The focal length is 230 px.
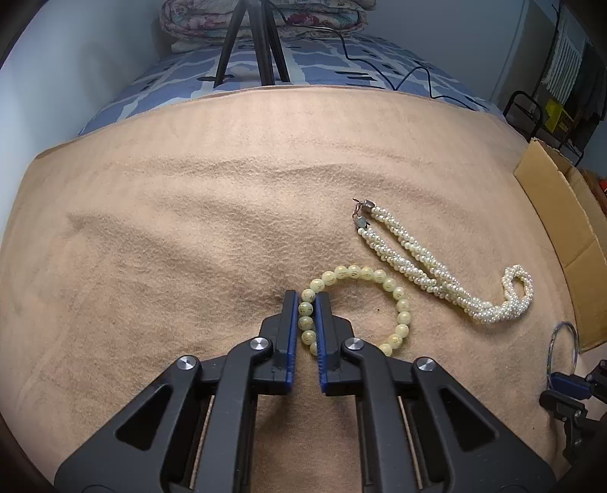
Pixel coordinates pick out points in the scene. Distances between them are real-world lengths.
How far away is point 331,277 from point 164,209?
0.122 metres

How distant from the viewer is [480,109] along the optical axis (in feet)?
1.189

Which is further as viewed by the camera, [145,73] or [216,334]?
[145,73]

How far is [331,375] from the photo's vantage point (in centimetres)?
6.8

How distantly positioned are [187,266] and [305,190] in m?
0.090

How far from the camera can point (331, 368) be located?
0.070 m

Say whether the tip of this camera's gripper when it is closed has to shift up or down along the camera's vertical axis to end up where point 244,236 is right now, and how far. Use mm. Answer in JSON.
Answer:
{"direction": "up", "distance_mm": 37}

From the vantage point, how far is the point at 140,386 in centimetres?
8.2

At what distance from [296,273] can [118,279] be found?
11.5 cm

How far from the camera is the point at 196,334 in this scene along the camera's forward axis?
0.103 meters

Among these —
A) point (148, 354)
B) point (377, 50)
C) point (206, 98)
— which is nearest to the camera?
point (148, 354)

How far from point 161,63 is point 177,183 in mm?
727

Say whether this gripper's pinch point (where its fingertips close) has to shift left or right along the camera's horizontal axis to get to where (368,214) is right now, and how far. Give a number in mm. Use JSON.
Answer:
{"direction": "right", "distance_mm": 43}

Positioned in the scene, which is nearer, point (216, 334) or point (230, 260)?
point (216, 334)

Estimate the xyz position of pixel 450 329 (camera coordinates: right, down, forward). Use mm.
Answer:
(85, 52, 109)

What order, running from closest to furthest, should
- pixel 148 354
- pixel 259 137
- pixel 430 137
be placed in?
pixel 148 354, pixel 259 137, pixel 430 137

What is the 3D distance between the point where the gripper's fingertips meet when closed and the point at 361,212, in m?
0.067

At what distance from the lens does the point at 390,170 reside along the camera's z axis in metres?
0.174

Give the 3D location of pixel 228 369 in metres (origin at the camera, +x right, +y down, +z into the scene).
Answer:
(-0.024, 0.041, 0.063)

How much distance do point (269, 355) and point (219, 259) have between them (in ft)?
0.226

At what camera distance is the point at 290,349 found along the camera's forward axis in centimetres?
7.8

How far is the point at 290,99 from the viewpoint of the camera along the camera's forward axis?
0.229 m

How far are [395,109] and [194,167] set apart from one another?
0.234 metres

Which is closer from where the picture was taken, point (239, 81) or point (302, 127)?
point (302, 127)

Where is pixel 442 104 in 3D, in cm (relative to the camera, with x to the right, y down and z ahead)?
(22.2, -21.8, 27.9)

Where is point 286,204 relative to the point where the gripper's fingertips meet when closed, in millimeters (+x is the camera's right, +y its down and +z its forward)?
(-11, -57, 18)

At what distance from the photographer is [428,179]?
0.570 ft
